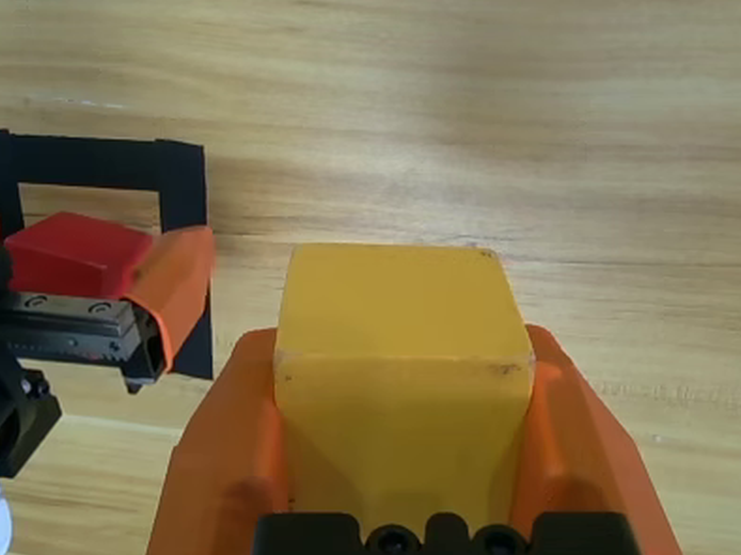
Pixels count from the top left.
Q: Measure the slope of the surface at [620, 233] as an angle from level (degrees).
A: 0 degrees
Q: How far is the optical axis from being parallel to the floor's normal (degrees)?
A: 22 degrees
